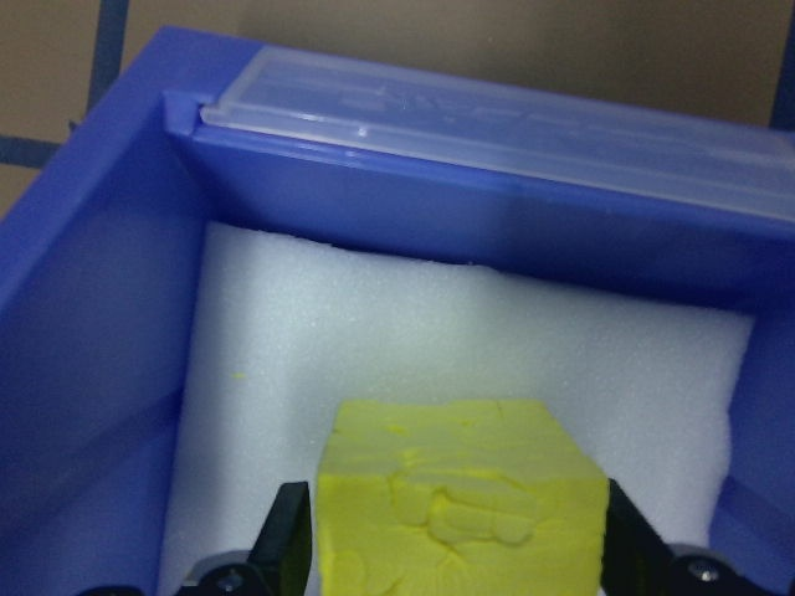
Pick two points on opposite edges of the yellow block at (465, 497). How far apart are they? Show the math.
True size ≈ 6.5 cm
Edges: (316, 497), (608, 497)
Apparent size = 608 - 316 = 292 px
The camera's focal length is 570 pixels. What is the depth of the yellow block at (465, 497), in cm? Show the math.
Depth = focal length · true size / apparent size = 570 · 6.5 / 292 = 12.7 cm
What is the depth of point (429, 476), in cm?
12.9
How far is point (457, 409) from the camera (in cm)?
17.9
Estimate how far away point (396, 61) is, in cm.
20.1
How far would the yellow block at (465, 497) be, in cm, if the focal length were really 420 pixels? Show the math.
Depth = focal length · true size / apparent size = 420 · 6.5 / 292 = 9.3 cm
